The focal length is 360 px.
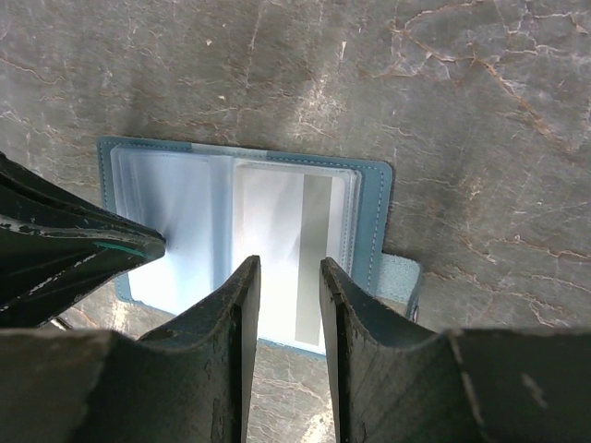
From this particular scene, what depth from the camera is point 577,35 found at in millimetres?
126

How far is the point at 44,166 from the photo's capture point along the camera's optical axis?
0.755 feet

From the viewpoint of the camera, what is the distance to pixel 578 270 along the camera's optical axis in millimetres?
143

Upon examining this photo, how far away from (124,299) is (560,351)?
24.6 centimetres

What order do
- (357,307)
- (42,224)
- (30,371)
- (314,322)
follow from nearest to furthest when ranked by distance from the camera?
(30,371)
(357,307)
(42,224)
(314,322)

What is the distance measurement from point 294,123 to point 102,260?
111 millimetres

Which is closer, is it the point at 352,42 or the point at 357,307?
the point at 357,307

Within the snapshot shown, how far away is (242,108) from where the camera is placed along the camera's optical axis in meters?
0.17

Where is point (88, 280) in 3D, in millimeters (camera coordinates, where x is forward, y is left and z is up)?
(173, 99, -28)

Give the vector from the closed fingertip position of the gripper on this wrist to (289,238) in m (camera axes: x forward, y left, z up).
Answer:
(0.027, 0.000, 0.010)

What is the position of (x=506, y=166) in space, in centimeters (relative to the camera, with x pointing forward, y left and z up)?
(14.2, -8.4, 2.2)

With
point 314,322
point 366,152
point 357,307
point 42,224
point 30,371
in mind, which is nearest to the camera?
point 30,371

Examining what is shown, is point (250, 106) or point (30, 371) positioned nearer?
point (30, 371)

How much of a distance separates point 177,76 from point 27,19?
10.6cm

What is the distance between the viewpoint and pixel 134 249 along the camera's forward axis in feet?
0.59

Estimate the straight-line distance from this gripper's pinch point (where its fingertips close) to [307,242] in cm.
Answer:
2.7

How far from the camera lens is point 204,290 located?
0.20 metres

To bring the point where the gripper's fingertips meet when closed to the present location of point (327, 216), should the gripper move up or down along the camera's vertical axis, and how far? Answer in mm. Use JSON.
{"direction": "up", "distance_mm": 21}

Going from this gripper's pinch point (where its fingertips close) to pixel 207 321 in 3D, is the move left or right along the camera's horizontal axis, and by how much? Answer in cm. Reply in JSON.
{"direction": "left", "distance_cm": 1.8}

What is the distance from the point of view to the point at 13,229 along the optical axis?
0.400 ft

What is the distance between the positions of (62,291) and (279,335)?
10.7 cm

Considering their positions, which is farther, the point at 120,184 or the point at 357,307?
the point at 120,184

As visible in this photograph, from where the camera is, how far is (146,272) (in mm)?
217

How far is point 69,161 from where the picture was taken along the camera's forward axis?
222 millimetres

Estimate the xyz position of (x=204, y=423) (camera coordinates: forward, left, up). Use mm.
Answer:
(64, 16, -36)

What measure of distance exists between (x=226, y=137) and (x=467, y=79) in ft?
0.36

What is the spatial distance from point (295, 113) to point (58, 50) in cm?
14.8
